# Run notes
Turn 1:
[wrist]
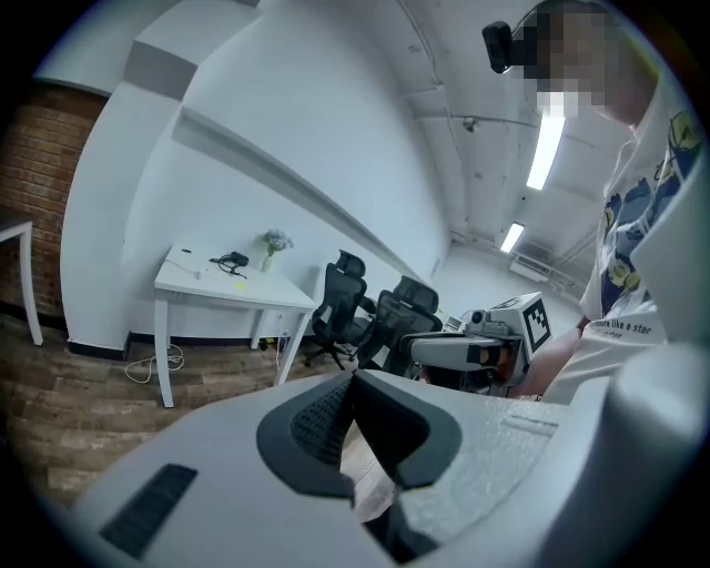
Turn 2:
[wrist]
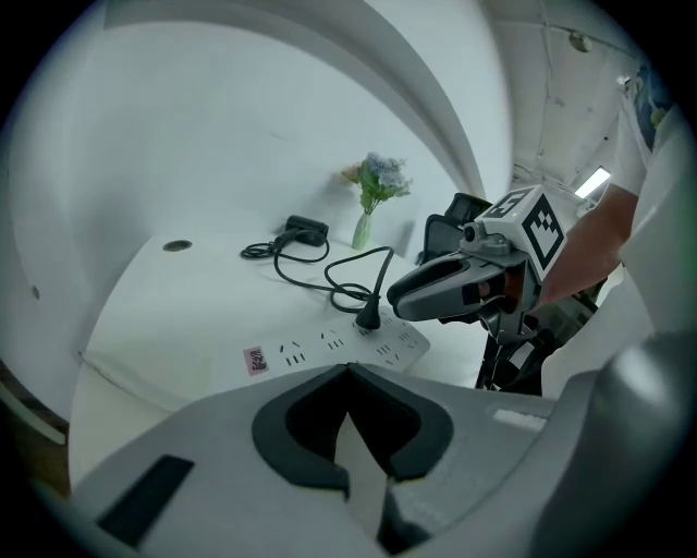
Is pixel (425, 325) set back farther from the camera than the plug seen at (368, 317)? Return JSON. {"estimate": true}
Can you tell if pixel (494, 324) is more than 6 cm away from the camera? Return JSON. {"estimate": true}
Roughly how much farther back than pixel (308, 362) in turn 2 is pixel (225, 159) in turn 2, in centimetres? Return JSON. {"estimate_cm": 18.0}
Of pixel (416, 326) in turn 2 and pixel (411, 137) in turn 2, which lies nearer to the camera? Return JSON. {"estimate": "pixel (416, 326) in turn 2"}
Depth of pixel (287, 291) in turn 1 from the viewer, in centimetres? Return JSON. {"estimate_cm": 102.0}
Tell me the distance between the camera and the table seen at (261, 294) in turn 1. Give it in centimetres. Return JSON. {"estimate_cm": 76.4}
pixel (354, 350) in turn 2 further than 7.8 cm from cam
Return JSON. {"estimate": true}
